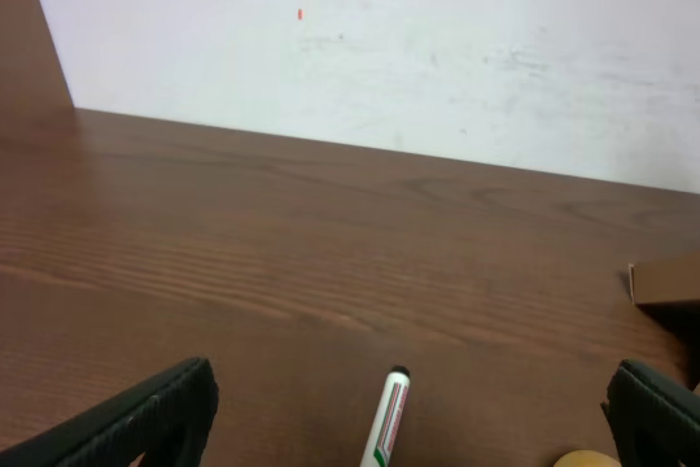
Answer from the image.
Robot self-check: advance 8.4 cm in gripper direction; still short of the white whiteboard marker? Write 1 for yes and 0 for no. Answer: 1
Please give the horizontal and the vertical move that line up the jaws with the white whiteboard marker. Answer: left 0.6 cm / down 13.3 cm
